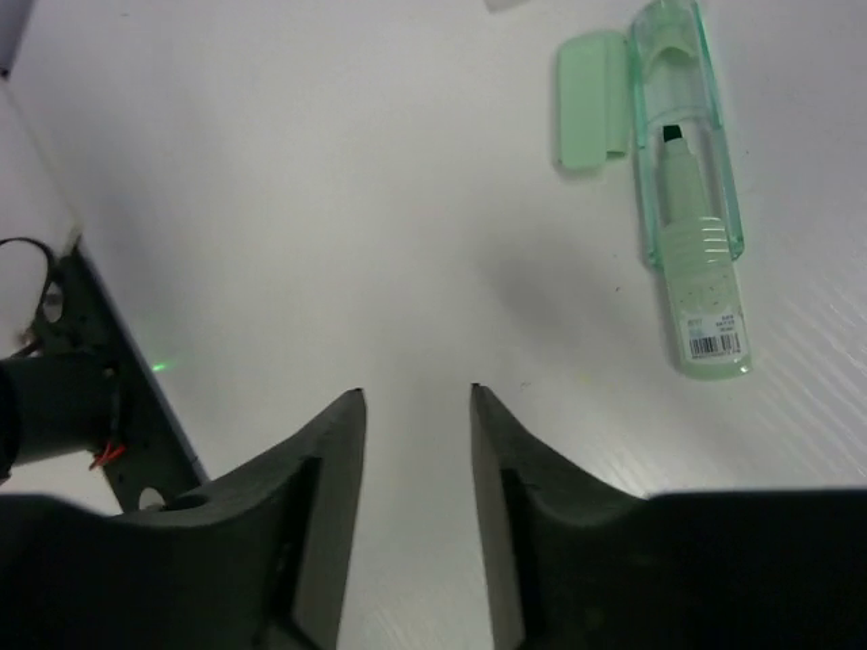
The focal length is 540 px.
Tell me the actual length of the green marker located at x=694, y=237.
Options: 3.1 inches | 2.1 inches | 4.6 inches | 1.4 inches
3.1 inches

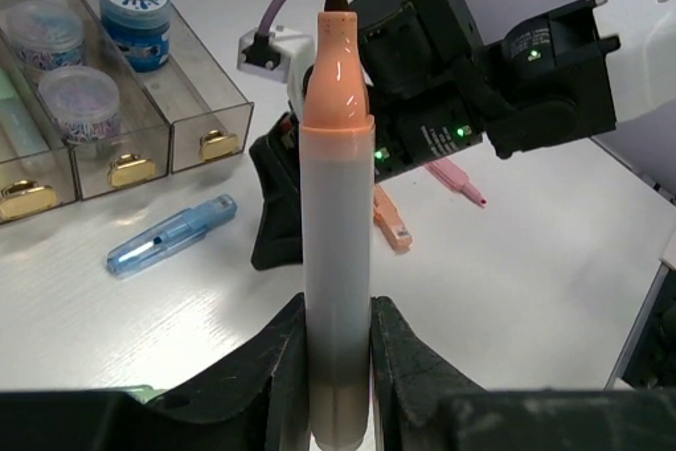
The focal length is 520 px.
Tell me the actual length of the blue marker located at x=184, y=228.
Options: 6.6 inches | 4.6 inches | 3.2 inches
4.6 inches

